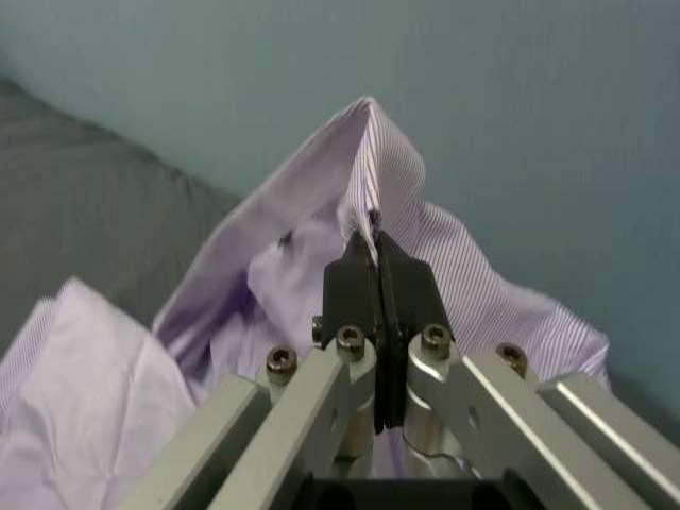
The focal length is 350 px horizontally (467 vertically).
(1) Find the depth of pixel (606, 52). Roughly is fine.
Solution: About 14 inches.
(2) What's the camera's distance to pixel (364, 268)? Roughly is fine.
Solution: About 5 inches.
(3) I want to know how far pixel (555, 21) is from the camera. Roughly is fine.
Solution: About 15 inches.
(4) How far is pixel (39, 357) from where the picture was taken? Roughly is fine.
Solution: About 14 inches.
